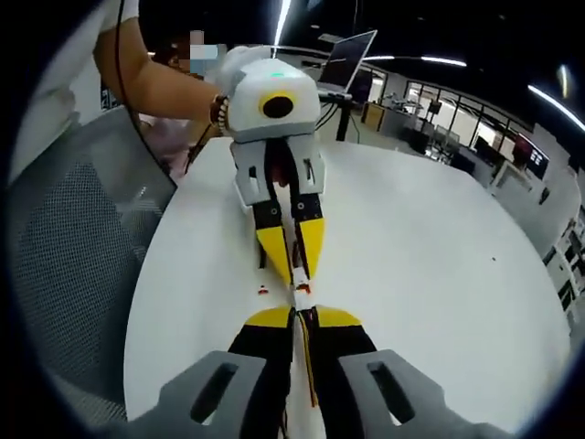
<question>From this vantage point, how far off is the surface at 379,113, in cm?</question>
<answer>392.8cm.</answer>
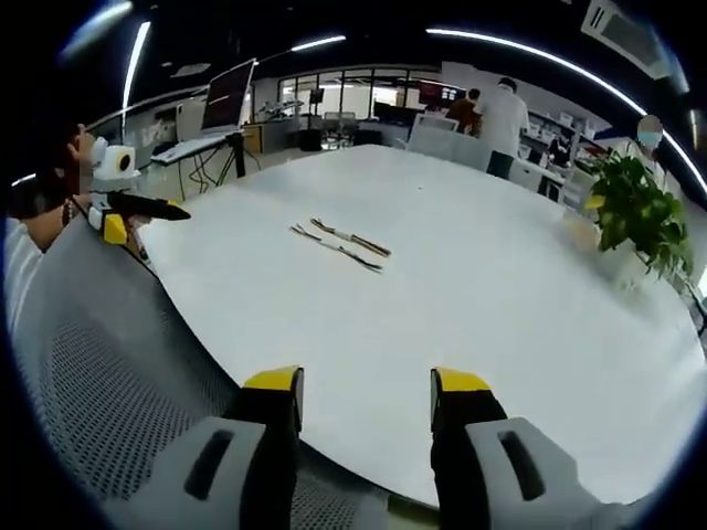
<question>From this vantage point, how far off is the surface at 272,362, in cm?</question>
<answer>19.6cm.</answer>
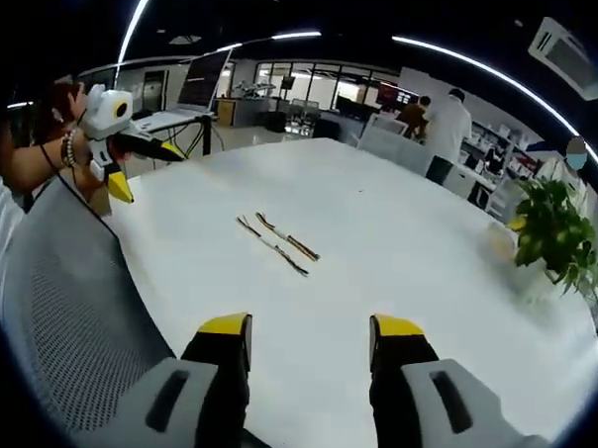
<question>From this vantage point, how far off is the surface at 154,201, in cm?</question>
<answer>40.0cm.</answer>
